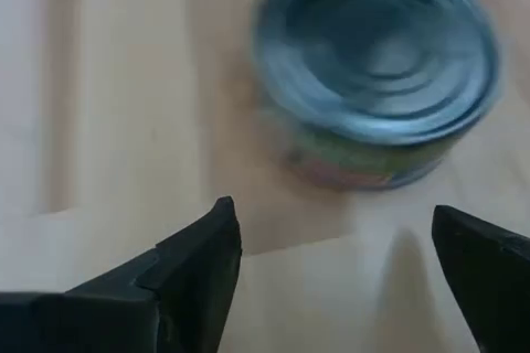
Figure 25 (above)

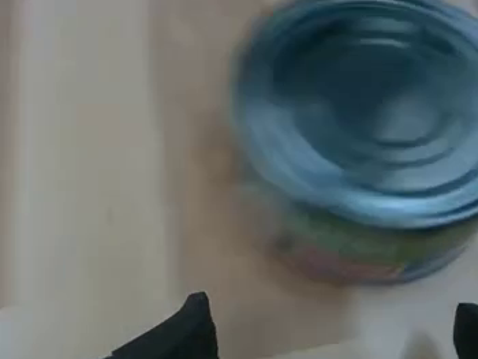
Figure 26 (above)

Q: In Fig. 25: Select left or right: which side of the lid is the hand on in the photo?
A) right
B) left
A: B
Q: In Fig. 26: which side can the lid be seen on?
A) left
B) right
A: B
